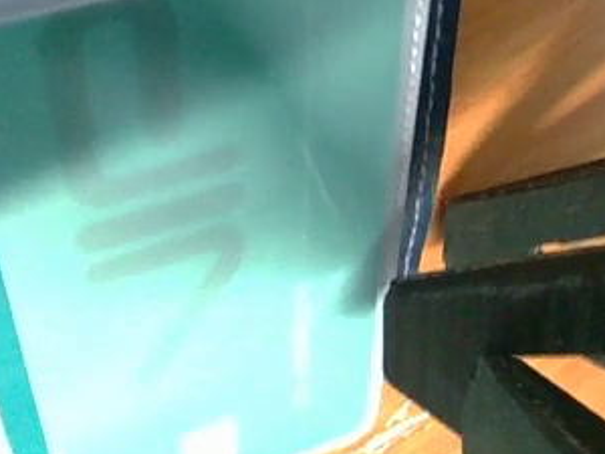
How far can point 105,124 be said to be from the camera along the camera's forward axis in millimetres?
78

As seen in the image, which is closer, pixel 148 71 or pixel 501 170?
pixel 148 71

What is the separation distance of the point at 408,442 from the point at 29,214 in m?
0.128

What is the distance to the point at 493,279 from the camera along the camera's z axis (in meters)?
0.101

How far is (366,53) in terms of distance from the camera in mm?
89

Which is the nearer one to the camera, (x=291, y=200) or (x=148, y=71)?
(x=148, y=71)

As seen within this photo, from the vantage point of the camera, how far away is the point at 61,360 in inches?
3.72

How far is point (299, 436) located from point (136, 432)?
0.030 m

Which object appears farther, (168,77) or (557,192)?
(557,192)

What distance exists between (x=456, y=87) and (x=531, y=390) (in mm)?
50

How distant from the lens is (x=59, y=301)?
0.290ft

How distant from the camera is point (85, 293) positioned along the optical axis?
3.53 inches

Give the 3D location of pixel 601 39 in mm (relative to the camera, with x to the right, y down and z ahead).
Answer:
(49, -31, 132)

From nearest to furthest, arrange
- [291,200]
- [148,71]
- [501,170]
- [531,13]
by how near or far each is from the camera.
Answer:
1. [148,71]
2. [291,200]
3. [531,13]
4. [501,170]

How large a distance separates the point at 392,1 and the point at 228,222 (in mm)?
32

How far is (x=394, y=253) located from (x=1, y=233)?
0.056 meters

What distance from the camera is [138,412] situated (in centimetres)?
10.8

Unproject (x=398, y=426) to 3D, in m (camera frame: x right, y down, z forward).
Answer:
(0.020, 0.042, 0.179)

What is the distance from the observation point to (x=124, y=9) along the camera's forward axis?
7.2 cm

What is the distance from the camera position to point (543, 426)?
82 millimetres

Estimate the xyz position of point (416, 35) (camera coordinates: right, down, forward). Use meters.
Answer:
(0.013, -0.022, 0.092)

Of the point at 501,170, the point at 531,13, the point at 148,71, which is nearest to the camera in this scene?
the point at 148,71
